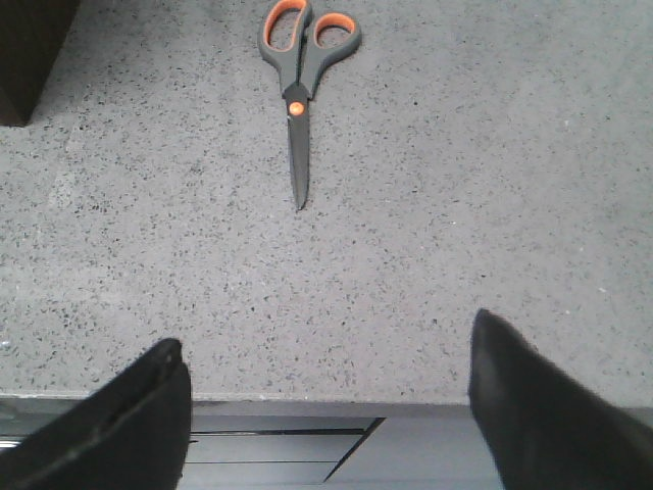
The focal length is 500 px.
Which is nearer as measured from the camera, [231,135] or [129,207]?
[129,207]

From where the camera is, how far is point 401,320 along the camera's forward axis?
0.936ft

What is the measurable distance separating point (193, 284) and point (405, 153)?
0.168 m

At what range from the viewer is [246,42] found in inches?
15.47

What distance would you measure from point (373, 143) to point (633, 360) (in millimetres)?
204

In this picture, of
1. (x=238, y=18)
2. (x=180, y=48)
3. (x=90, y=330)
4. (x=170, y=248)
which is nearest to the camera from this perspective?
(x=90, y=330)

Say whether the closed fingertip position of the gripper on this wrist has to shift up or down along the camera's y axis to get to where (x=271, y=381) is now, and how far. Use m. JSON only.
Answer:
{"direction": "down", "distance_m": 0.045}

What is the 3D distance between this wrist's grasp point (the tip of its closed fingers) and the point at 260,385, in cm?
15.5

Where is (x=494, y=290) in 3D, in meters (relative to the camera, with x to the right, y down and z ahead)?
(0.102, 0.034, 0.300)

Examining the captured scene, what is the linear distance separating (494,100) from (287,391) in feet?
0.870

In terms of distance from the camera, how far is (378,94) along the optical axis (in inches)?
14.80

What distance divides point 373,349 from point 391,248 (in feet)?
0.213

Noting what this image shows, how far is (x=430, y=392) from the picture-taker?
266 mm

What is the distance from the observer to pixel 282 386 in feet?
0.856

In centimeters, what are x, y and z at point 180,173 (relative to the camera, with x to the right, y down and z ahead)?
(-9.2, -3.9, 32.3)

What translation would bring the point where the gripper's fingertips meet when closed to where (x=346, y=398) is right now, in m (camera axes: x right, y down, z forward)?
(0.009, 0.054, 0.144)

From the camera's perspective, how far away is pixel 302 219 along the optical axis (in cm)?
31.4

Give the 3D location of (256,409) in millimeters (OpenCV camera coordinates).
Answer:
(-35, 93, 266)

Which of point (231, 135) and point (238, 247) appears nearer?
point (238, 247)

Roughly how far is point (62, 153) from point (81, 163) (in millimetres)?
15

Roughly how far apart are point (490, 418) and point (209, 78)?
1.069ft

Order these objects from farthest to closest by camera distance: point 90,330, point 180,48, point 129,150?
point 180,48 > point 129,150 > point 90,330

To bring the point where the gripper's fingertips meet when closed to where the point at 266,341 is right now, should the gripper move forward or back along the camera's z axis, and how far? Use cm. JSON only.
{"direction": "forward", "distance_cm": 15.6}

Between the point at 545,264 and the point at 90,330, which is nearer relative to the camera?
the point at 90,330

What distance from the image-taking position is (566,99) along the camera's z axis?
390 millimetres

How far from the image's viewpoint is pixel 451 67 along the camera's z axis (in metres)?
0.398

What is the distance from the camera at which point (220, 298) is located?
0.282 metres
